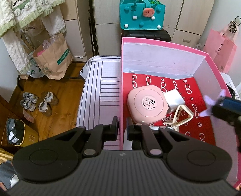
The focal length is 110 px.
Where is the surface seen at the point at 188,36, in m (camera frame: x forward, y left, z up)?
(0.897, -0.676, 0.576)

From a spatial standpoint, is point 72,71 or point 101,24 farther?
point 72,71

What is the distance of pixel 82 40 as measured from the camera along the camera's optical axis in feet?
3.286

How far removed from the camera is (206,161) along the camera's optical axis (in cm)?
4.1

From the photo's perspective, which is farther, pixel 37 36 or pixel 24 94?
pixel 24 94

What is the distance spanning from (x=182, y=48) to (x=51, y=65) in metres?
0.897

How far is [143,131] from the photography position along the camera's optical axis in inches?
3.37

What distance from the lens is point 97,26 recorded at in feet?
2.595

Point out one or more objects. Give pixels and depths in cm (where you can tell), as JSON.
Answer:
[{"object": "pink bag", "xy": [222, 50]}, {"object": "white charger plug", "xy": [174, 99], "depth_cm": 21.7}, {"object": "teal felt bag", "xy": [142, 14], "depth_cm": 58.3}, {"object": "cream cord", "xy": [180, 117]}, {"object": "pink rounded case", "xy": [147, 104], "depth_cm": 20.2}, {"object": "pink box", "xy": [121, 84]}]

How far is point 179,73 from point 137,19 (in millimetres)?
559

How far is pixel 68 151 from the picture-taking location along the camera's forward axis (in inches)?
2.22

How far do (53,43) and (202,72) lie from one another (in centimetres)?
94.6

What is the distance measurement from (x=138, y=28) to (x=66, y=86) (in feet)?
2.797

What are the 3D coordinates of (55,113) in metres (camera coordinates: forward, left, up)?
(0.890, 0.603, -0.183)

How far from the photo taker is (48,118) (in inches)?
33.64

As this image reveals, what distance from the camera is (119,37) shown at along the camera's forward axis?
2.960 ft

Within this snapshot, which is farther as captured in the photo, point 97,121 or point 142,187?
point 97,121

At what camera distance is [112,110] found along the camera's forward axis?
22.9 centimetres
